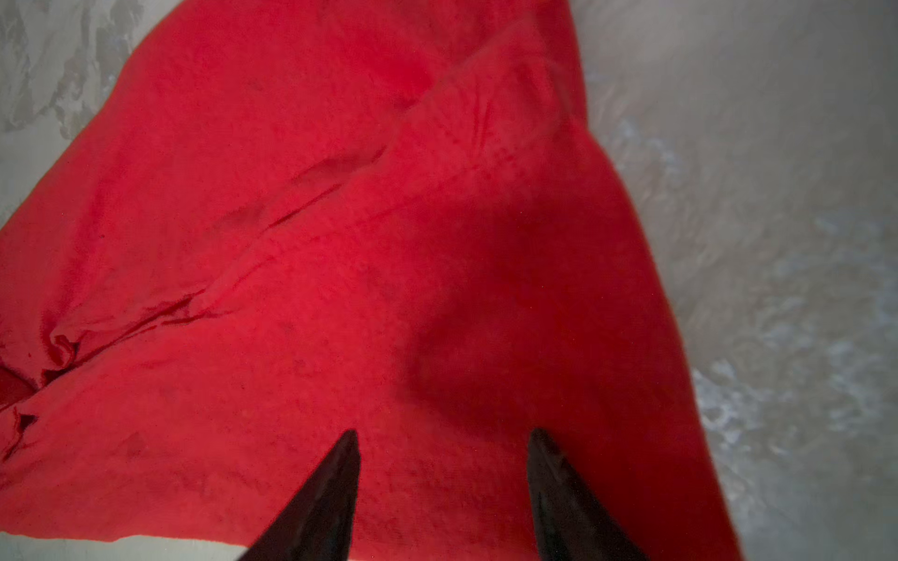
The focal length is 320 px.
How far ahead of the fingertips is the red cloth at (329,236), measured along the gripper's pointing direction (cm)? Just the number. 5.1
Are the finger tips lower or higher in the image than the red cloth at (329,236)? lower
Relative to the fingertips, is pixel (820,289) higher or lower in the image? higher
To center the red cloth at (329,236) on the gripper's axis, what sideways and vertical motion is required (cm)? left by 4.2, up by 4.7
